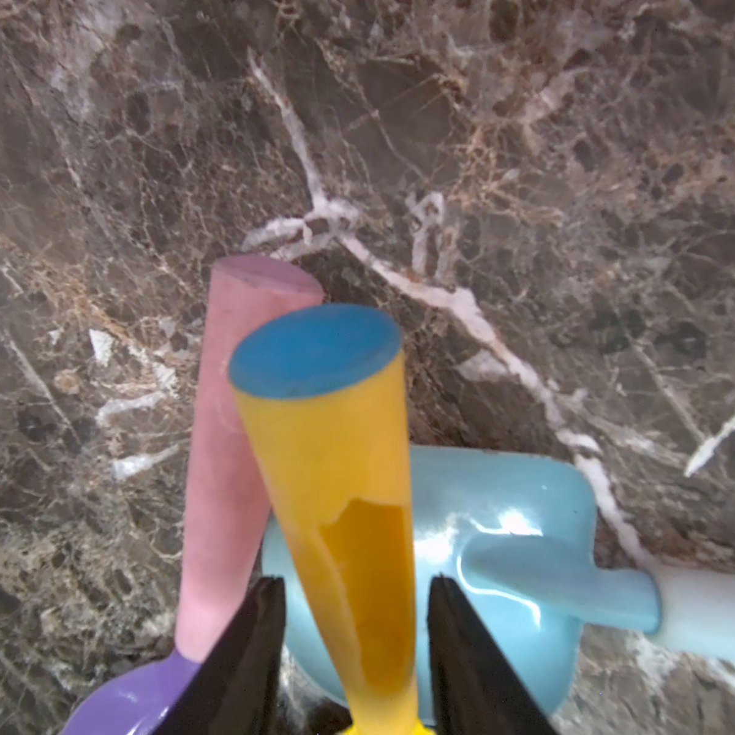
**Question:** lateral/vertical alignment correction for the light blue shovel
**Answer:** Right: 3.7 cm / up: 1.1 cm

**Question:** remaining fingertip advance to the light blue shovel?
**Answer:** Approx. 1.4 cm

